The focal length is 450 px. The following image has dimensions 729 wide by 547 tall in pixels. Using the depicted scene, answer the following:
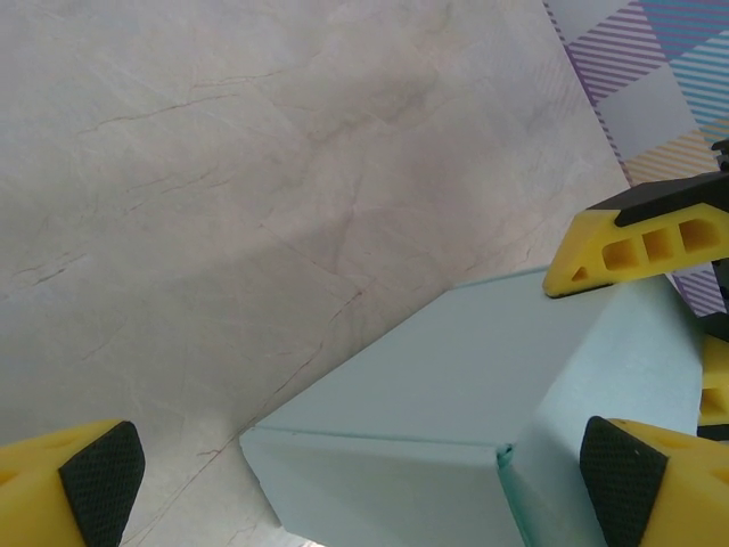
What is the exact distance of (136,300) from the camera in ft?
0.506

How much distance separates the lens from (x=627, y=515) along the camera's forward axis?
7.9 centimetres

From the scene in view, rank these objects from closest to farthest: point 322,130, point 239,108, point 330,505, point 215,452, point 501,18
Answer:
point 330,505 → point 215,452 → point 239,108 → point 322,130 → point 501,18

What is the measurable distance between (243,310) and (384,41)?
217 mm

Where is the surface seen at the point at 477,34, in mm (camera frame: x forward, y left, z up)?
(395, -107, 214)

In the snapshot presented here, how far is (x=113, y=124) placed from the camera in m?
0.167

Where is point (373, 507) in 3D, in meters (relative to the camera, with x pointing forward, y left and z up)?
(0.117, -0.004, -0.061)

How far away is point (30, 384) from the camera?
129 mm

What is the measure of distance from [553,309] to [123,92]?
18.1 cm

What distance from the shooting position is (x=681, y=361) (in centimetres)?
15.0

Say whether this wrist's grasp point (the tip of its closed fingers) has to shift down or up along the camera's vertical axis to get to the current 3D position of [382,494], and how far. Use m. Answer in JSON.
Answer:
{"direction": "down", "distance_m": 0.020}

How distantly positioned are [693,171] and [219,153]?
608mm

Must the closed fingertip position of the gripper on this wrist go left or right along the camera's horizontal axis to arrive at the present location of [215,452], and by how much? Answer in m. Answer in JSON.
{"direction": "left", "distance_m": 0.051}

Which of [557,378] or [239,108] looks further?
[239,108]

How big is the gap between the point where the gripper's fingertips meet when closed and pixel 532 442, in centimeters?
3.5

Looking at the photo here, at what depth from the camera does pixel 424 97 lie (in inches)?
12.14

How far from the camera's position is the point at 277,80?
0.743 ft

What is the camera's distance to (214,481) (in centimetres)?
15.3

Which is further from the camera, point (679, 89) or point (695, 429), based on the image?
point (679, 89)

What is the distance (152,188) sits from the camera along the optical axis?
16.9 centimetres

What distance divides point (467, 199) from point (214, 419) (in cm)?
21.8

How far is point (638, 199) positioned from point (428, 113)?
0.593 feet

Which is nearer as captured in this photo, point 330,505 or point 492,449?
point 492,449

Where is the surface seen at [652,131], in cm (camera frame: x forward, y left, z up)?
(57.0, -37.9, 18.5)

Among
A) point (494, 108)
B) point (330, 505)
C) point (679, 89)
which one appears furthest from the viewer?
point (679, 89)

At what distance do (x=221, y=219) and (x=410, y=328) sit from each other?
97mm

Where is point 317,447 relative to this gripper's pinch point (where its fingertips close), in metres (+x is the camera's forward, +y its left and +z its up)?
(0.032, 0.012, -0.013)
